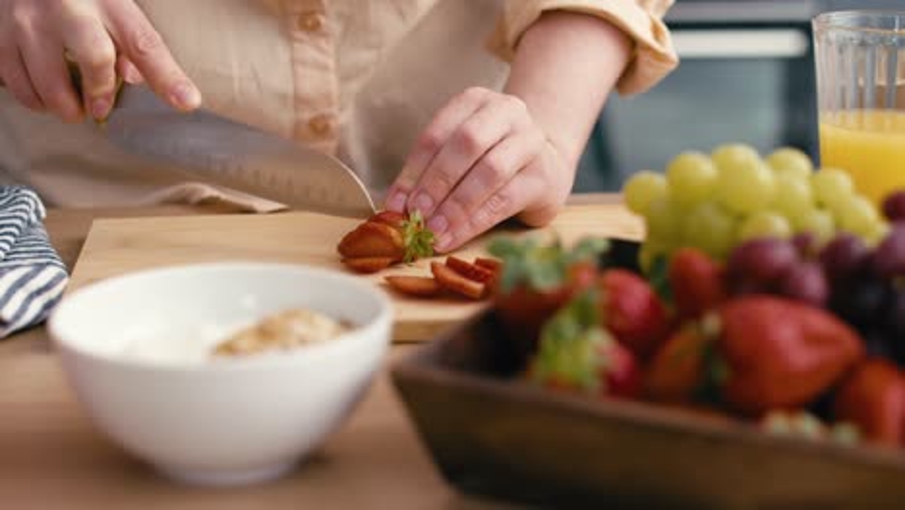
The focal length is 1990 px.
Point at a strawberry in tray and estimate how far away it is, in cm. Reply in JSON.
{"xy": [538, 283], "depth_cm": 77.3}
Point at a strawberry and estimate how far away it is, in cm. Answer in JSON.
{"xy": [782, 352], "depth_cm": 73.0}
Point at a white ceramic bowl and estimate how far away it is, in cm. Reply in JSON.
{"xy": [219, 391], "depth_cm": 76.6}
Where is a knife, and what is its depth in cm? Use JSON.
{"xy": [236, 157], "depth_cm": 121.2}
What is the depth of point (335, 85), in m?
1.34
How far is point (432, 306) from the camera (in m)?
1.06
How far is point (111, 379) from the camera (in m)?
0.77
